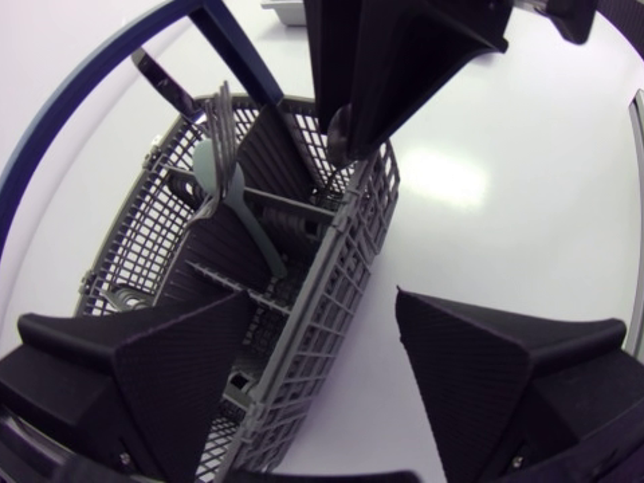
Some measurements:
When pixel (x=370, y=132) and pixel (x=419, y=140) are compared by distance to the camera, the closer is pixel (x=370, y=132).
When pixel (x=116, y=295) and pixel (x=208, y=67) are compared by distance to the camera, the closer is pixel (x=116, y=295).
When pixel (x=313, y=291) and pixel (x=396, y=220) are compared by distance to the camera, the closer is pixel (x=313, y=291).
